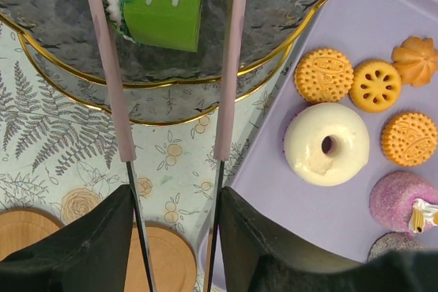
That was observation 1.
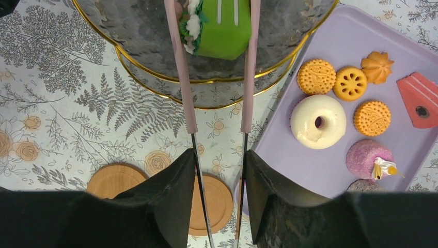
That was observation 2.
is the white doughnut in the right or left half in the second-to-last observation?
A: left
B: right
B
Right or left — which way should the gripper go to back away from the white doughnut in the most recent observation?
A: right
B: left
B
